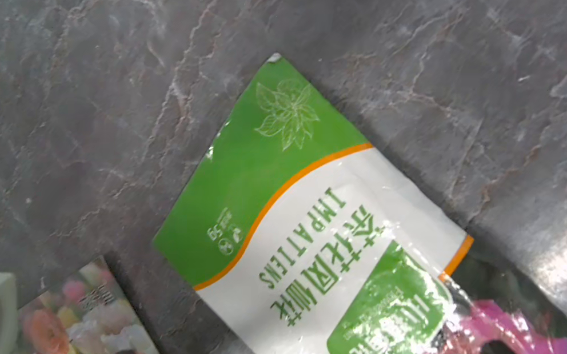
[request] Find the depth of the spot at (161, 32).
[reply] That's 16.4 centimetres.
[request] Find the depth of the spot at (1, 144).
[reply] That's 22.5 centimetres.
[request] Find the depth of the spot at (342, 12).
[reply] That's 13.1 centimetres.
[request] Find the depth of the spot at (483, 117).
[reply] That's 12.1 centimetres.
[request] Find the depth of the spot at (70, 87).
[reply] That's 19.3 centimetres.
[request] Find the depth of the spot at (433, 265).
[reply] That's 13.3 centimetres.
